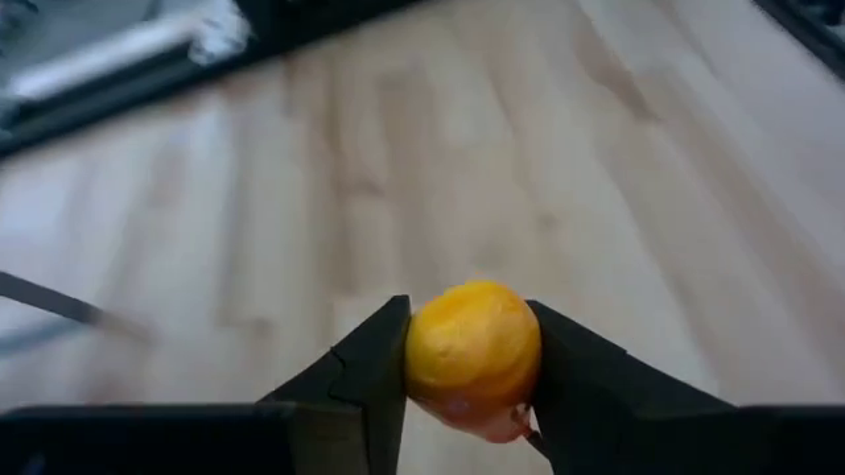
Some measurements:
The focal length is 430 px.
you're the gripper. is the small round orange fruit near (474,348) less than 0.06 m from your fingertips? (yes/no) Yes
